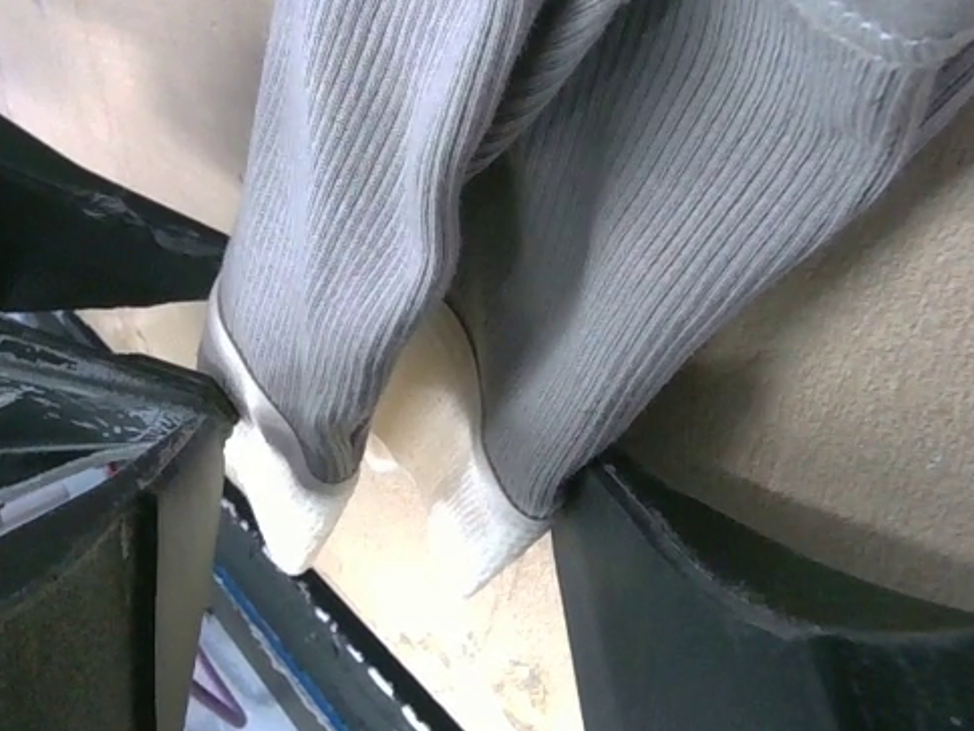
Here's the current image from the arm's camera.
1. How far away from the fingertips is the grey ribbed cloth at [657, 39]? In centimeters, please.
8
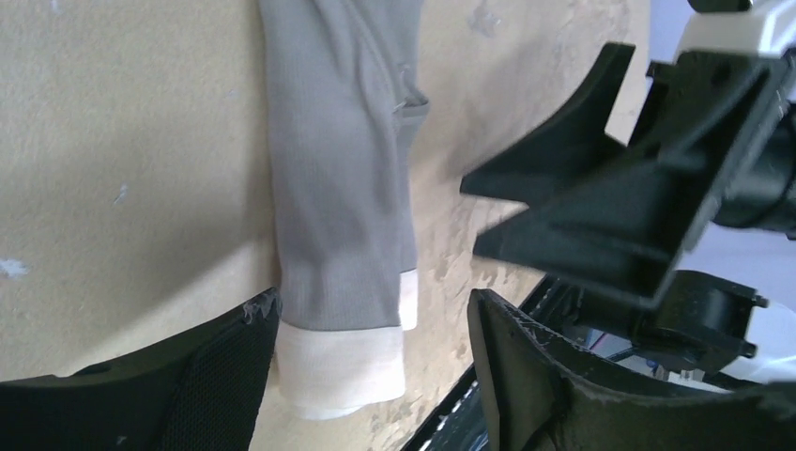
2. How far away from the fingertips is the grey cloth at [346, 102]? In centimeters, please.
9
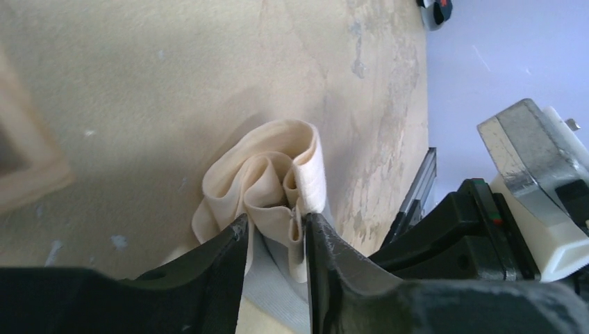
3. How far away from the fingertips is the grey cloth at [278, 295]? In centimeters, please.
9
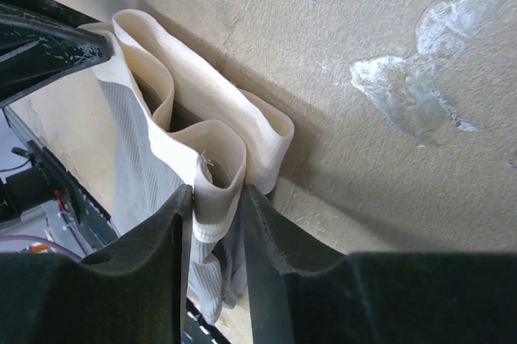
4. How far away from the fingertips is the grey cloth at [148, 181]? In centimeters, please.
12
